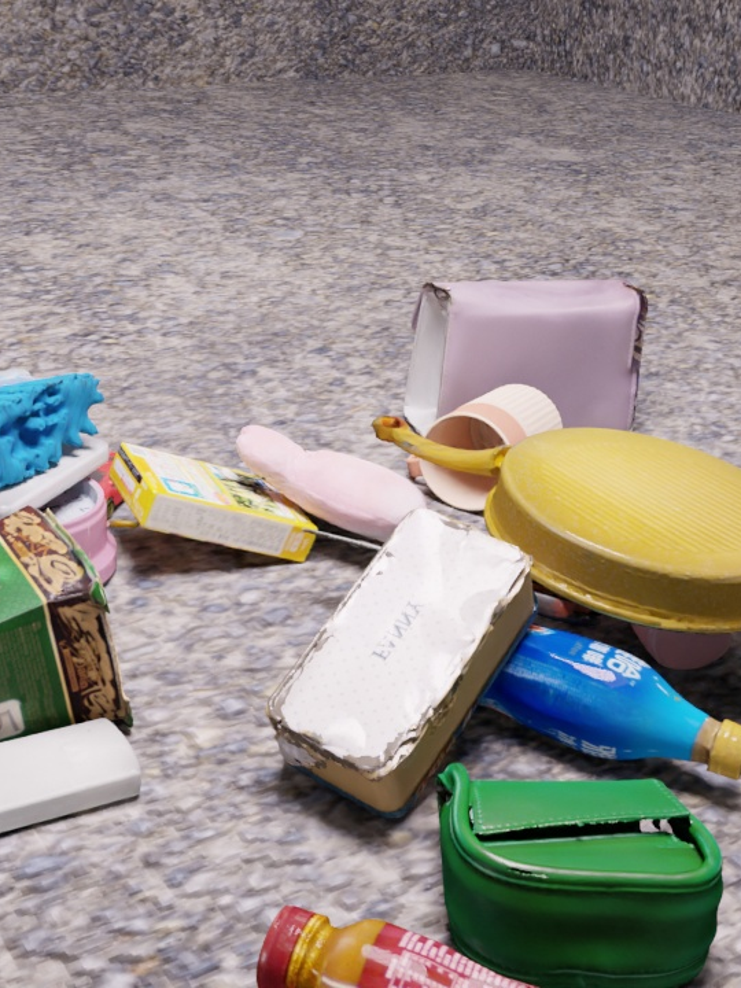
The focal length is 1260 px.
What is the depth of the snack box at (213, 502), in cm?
93.4
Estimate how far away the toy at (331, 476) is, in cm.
96.4
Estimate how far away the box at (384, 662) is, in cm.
71.8
